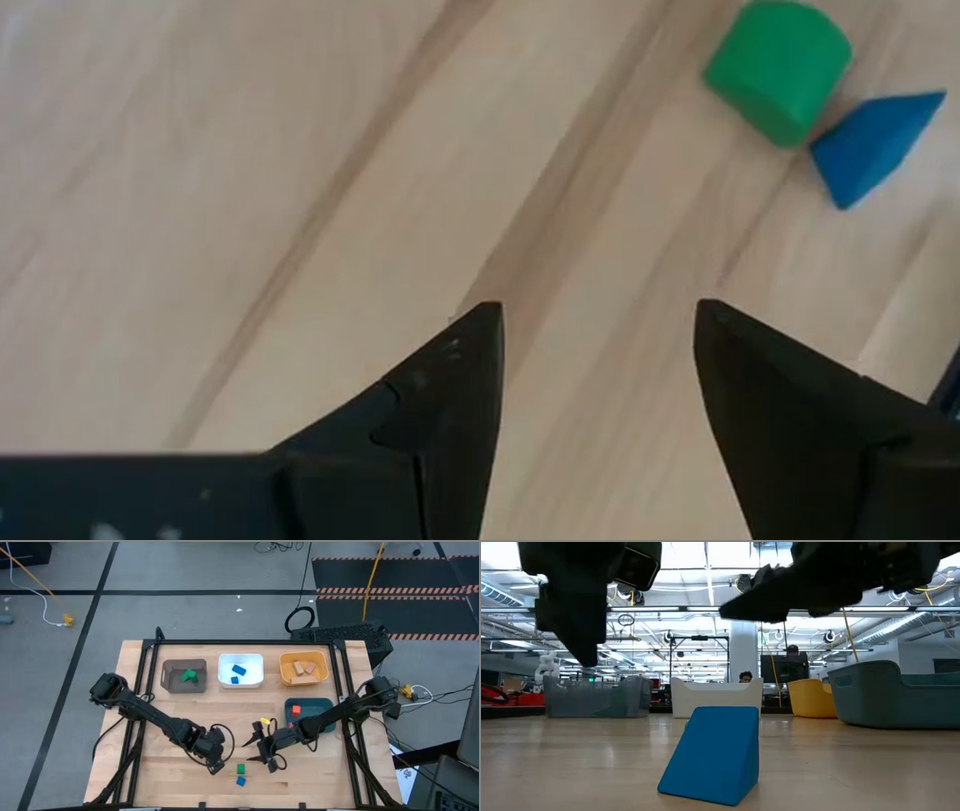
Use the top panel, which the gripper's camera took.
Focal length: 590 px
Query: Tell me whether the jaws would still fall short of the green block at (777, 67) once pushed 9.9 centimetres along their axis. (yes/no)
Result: no
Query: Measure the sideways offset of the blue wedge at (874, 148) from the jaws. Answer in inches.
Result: 4 inches right
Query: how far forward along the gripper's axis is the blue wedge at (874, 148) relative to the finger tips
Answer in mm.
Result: 85 millimetres
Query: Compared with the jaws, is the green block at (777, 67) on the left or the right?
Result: right
